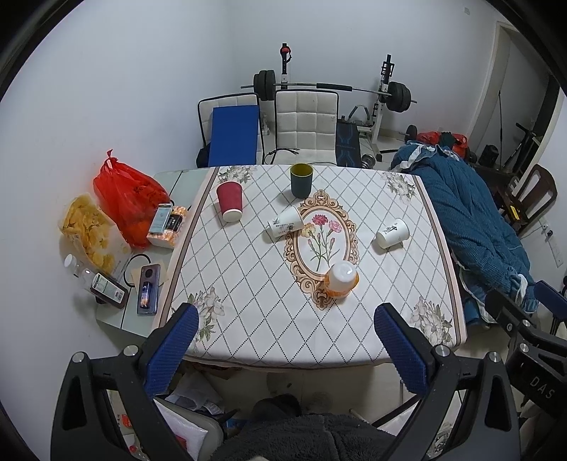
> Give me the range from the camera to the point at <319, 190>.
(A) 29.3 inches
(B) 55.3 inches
A
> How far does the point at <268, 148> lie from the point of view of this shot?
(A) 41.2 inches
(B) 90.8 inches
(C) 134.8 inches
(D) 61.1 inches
D
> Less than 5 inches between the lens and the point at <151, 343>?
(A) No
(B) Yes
B
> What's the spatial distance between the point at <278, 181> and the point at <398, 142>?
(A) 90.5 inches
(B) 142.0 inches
A
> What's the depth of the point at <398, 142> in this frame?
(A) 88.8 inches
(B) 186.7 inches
A
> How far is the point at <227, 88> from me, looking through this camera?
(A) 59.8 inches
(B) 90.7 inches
A
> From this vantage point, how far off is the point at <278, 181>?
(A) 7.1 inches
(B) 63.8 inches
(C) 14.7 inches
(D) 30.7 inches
D
